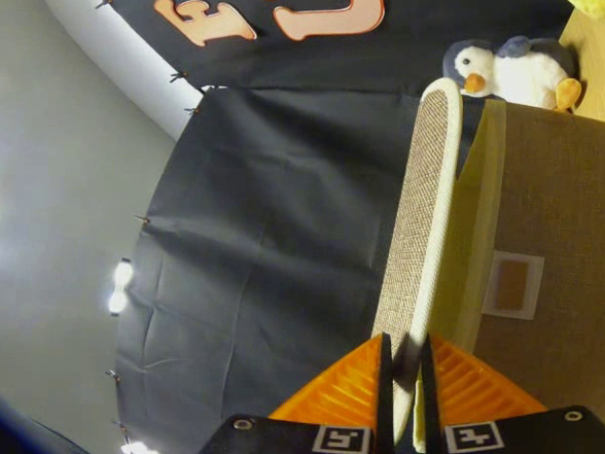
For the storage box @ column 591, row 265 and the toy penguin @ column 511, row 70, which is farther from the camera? The toy penguin
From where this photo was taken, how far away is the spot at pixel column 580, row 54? 31.1cm
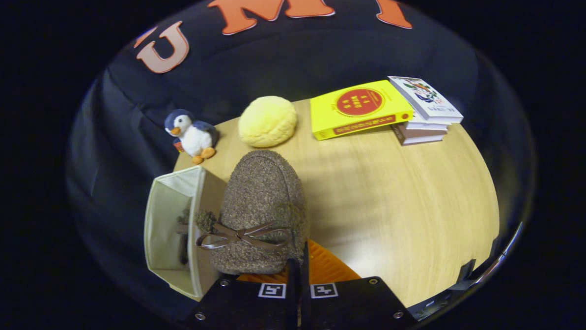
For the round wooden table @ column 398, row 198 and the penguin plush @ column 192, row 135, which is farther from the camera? The penguin plush
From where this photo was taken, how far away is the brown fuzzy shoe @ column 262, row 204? 12.8cm
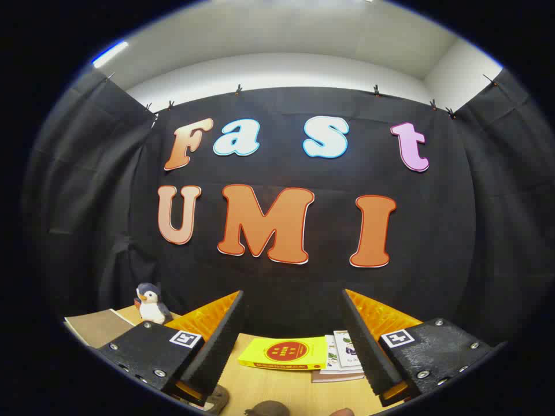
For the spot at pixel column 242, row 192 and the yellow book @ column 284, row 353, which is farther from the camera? The spot at pixel column 242, row 192
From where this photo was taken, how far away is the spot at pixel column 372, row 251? 62.9cm
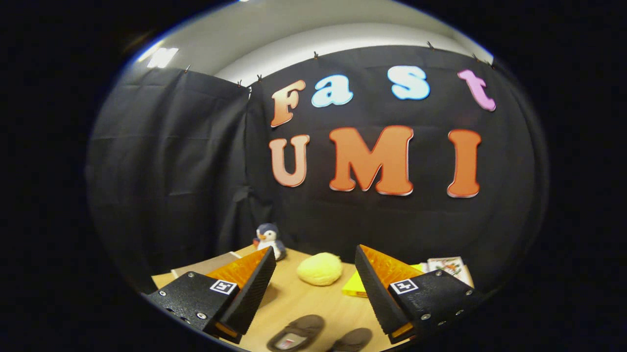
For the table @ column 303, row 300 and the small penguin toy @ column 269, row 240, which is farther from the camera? The small penguin toy
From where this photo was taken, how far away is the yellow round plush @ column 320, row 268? 48.5cm
